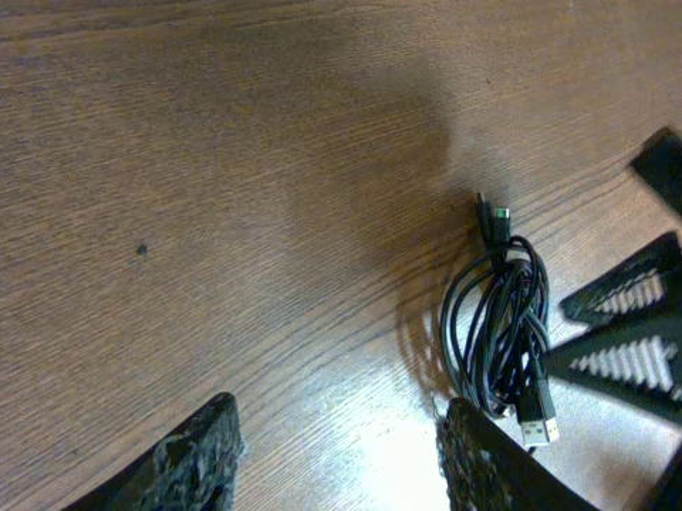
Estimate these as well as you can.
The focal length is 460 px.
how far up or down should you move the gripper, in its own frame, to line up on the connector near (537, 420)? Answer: 12.8 centimeters down.
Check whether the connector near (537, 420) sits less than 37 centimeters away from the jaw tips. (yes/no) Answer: Yes.
